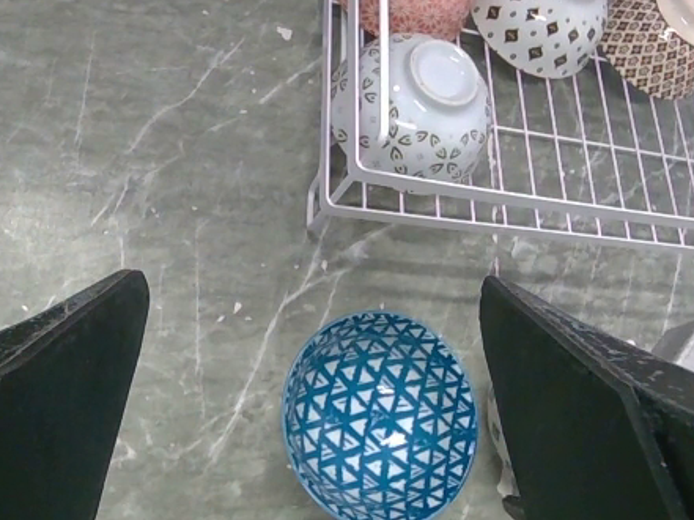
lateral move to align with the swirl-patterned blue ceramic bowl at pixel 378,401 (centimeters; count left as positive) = -4
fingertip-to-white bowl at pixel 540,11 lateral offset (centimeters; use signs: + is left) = -16
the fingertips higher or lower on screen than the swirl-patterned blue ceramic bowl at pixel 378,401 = higher
